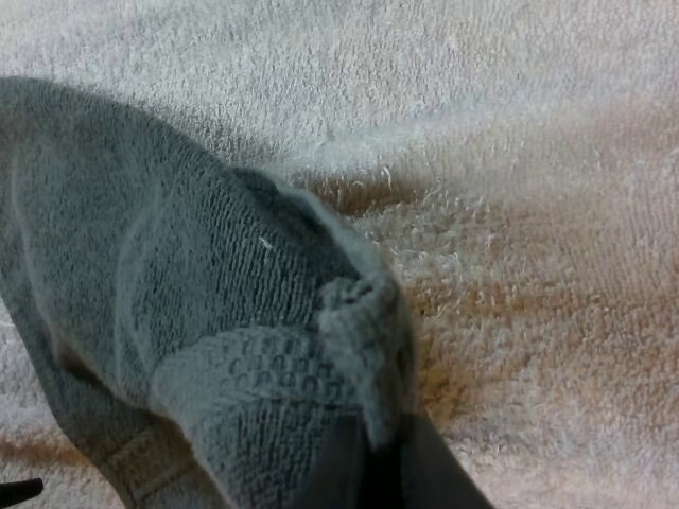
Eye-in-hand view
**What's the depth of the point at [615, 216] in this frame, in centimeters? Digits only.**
25.5

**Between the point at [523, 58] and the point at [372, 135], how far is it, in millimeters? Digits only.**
71

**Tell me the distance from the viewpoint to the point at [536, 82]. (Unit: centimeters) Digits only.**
26.9

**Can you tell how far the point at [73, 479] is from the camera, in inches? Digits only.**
13.2

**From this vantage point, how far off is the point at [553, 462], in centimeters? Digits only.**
25.5

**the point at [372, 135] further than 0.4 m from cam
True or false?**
False

